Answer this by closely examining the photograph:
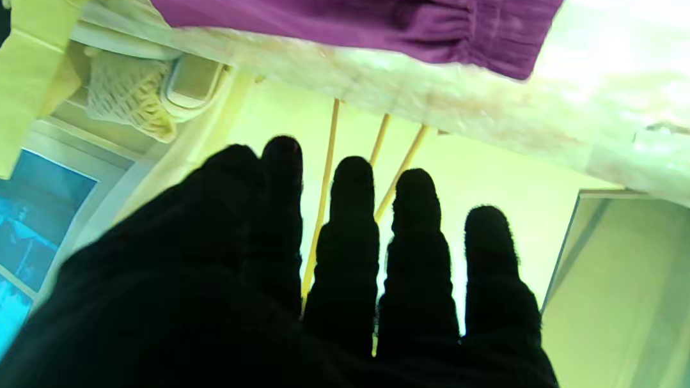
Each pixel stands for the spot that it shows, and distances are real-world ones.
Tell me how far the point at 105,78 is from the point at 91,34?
9.8cm

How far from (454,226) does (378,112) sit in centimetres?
21.8

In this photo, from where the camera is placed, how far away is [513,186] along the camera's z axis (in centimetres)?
51.9

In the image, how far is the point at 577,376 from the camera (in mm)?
480

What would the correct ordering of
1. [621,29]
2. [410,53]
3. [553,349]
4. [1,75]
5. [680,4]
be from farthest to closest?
[553,349] → [1,75] → [410,53] → [621,29] → [680,4]

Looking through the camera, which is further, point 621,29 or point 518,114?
point 518,114

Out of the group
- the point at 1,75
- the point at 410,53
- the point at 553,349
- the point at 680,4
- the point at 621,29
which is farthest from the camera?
the point at 553,349

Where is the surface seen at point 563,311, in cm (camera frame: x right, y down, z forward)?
(29.3, 15.8, 49.1)

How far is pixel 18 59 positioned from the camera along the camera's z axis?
1.151 ft

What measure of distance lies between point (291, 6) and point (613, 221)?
48.7cm

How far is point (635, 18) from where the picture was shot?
191 mm

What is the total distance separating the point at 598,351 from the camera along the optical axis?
476 mm

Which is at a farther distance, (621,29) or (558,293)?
(558,293)

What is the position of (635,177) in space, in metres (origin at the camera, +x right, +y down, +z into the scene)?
(0.330, -0.019, 0.411)

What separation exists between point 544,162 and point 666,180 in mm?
137

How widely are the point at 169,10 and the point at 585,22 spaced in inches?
14.44

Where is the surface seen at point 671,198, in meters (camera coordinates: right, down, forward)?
(0.388, 0.005, 0.432)

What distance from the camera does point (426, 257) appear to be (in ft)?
0.406

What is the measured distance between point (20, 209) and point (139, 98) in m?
0.291

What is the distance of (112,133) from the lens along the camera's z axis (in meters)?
0.639

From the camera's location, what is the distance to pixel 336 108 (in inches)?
24.46

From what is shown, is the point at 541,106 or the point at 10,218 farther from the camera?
the point at 10,218

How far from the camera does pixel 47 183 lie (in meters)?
0.602
